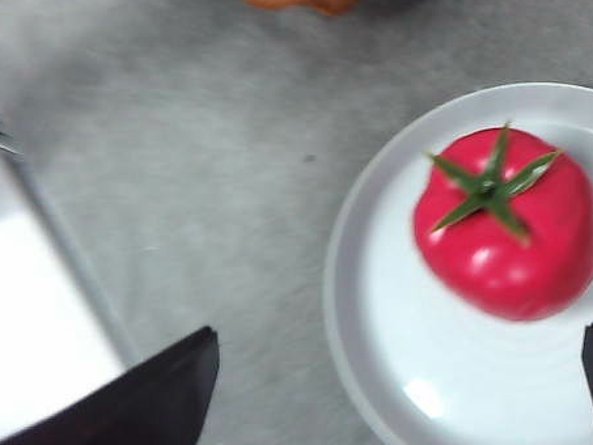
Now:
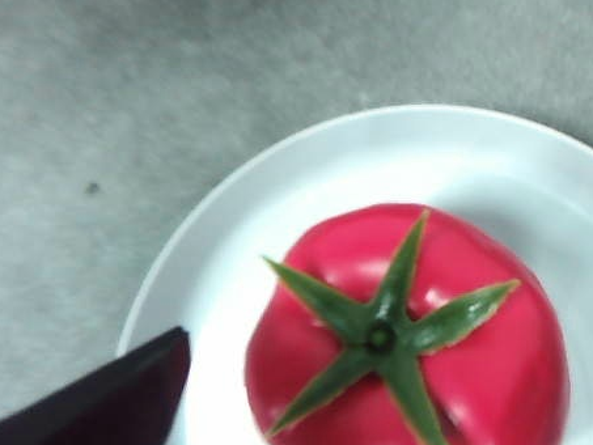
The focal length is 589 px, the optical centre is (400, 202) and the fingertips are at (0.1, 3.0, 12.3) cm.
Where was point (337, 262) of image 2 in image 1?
[462, 155]
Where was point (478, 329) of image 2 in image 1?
[539, 179]
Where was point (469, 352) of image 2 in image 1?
[536, 195]
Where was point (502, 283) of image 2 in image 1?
[550, 153]
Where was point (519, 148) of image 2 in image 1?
[581, 106]
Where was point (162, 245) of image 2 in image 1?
[355, 181]
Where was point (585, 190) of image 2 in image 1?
out of view
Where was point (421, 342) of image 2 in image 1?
[509, 191]
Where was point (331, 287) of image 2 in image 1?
[459, 167]
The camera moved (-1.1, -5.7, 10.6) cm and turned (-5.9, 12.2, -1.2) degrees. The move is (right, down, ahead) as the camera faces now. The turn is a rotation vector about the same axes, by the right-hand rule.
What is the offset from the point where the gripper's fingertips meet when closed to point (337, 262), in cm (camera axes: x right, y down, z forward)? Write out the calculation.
In image 1: (462, 155)
Lens distortion: small
Corrected for the turn = (462, 155) rotated by (5.9, -12.2, 1.2) degrees = (338, 93)
Shift in y = 93 - 262 = -169 px
Pixels from centre = 93 - 202 = -109 px
Depth = (focal length · move down - pixels from centre · move ahead) / shift = (589 · (-5.7) - (-109) · 10.6) / (-169) = (-3357.3 - (-1155.4)) / (-169) = -2201.9 / (-169) = 13.0 cm
Right of the camera = (x - centre x) · depth / focal length = (337 - 400) · 13.0 / 589 = -1.4 cm
Down from the camera = (y - centre y) · depth / focal length = (262 - 202) · 13.0 / 589 = 1.3 cm
Offset = (right, down, depth) - fingertips = (-1.4, 1.3, 13.0) - (0.1, 3.0, 12.3) = (-1.5, -1.7, 0.7) cm
Between the fingers? maybe
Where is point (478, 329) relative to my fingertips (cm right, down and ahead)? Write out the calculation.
In image 1: (539, 179)
Lens distortion: small
Corrected for the turn = (539, 179) rotated by (5.9, -12.2, 1.2) degrees = (413, 121)
Shift in y = 121 - 329 = -208 px
Pixels from centre = 121 - 202 = -81 px
Depth = (focal length · move down - pixels from centre · move ahead) / shift = (589 · (-5.7) - (-81) · 10.6) / (-208) = (-3357.3 - (-858.6)) / (-208) = -2498.7 / (-208) = 12.0 cm
Right of the camera = (x - centre x) · depth / focal length = (478 - 400) · 12.0 / 589 = 1.6 cm
Down from the camera = (y - centre y) · depth / focal length = (329 - 202) · 12.0 / 589 = 2.6 cm
Offset = (right, down, depth) - fingertips = (1.6, 2.6, 12.0) - (0.1, 3.0, 12.3) = (1.5, -0.4, -0.3) cm
Between the fingers? yes
